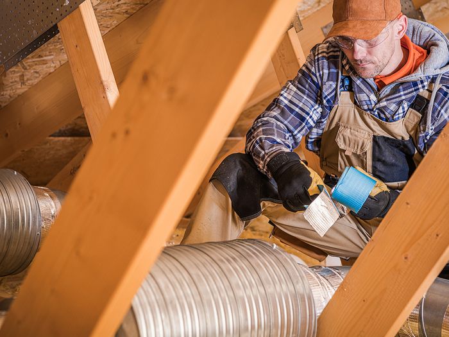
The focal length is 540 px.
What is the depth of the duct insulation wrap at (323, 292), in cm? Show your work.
Edge pixels: (318, 266), (318, 317)
Real size ~ 13.2 cm
Size in pixels = 317 - 266 = 51 px
Depth = focal length * real size / size in pixels = 540 * 13.2 / 51 = 139.8 cm
